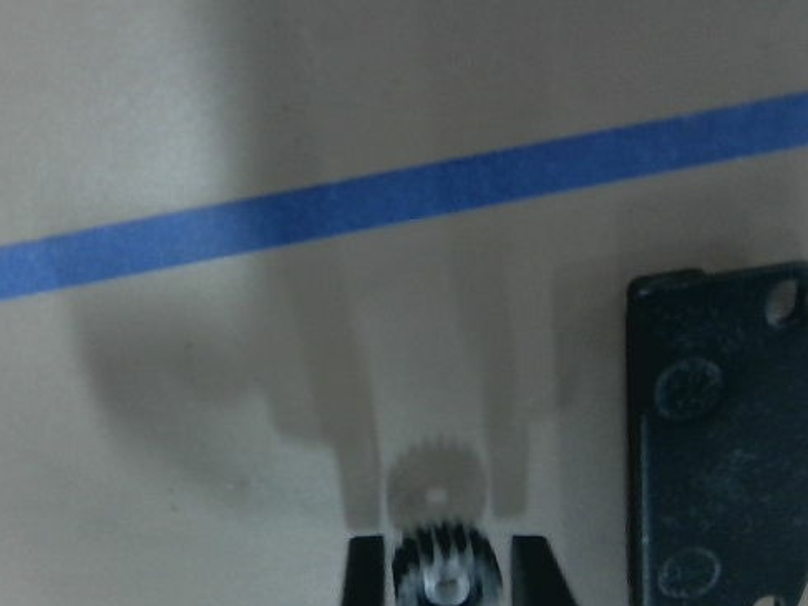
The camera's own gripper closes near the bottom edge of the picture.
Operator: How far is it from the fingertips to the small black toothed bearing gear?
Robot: 0.3 cm
